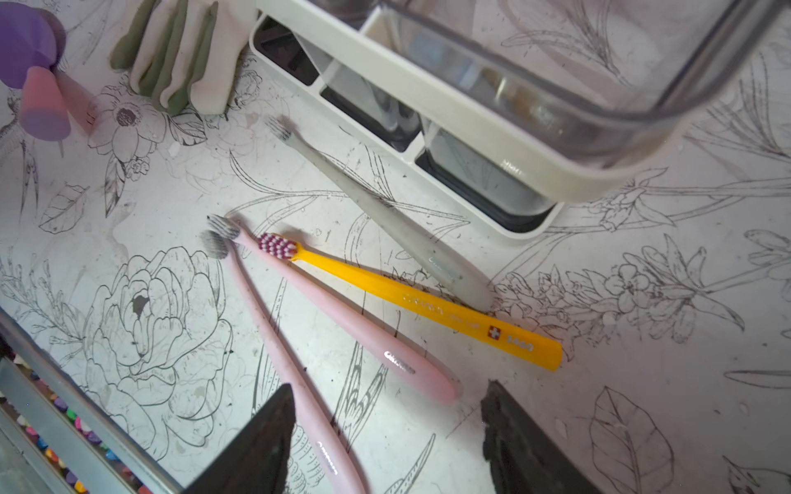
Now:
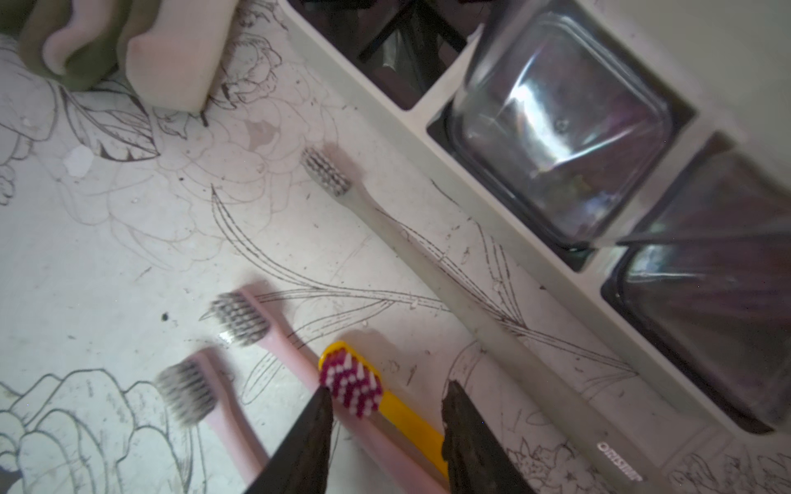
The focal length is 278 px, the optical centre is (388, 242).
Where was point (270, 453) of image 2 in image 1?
[256, 286]
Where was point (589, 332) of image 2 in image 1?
[436, 199]
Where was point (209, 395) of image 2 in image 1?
[224, 247]
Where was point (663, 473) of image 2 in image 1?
[489, 285]
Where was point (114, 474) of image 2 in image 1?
[186, 297]
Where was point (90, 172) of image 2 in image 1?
[178, 153]
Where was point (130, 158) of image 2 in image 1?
[194, 143]
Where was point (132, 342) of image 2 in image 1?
[194, 231]
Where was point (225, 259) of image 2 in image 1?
[235, 185]
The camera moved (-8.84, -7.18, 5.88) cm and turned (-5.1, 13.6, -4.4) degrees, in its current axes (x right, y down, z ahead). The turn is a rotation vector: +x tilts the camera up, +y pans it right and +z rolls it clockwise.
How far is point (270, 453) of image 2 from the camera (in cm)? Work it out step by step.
Same point in image 1: (256, 286)
Lens distortion: small, but non-square pixels can throw off triangulation
Depth ≈ 10.3 cm
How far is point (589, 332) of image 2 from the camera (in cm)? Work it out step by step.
Same point in image 1: (436, 199)
Lens distortion: small
With the camera's turn undone = (436, 199) rotated by (5.1, -13.6, 4.4) degrees = (374, 175)
Parallax in x = 374 - 589 = -215 px
Pixels from centre = 374 - 388 = -14 px
Depth = (focal length × move right - pixels from centre × move ahead) / parallax = (278 × (-8.84) - (-14) × 5.88) / (-215) = (-2457.52 - (-82.32)) / (-215) = -2375.2 / (-215) = 11.0 cm
